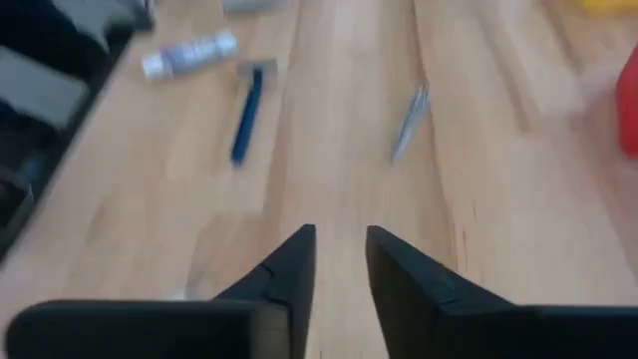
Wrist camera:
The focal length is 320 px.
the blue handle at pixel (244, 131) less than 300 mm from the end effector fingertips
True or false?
True

